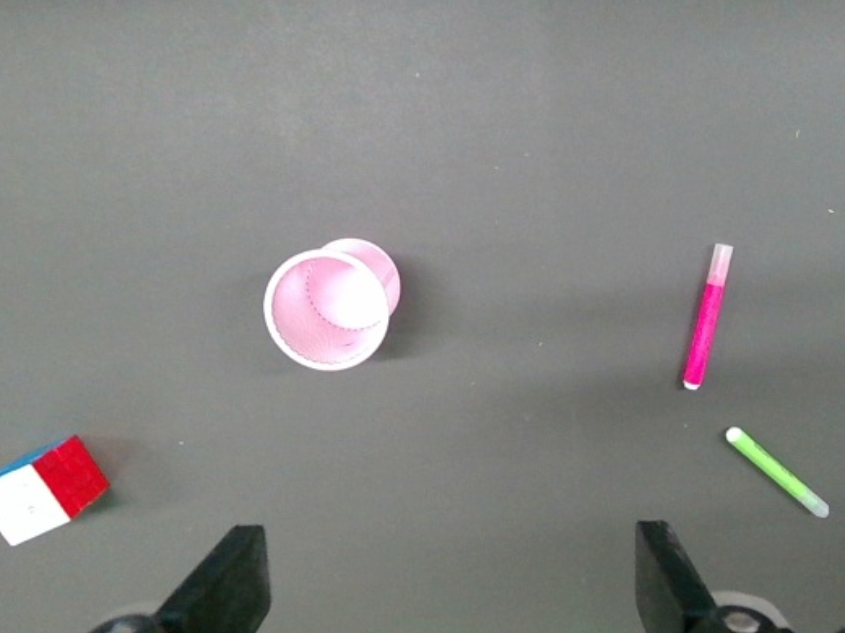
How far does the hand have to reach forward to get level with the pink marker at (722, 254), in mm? 387mm in the pointing direction.
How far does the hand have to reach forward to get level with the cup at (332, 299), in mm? 386mm in the pointing direction.
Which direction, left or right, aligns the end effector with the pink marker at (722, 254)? Hmm, right.
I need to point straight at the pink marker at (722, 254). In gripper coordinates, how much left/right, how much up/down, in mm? The gripper should go 206mm to the right and 91mm up.
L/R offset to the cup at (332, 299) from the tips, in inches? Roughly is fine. Should be 5in to the left.
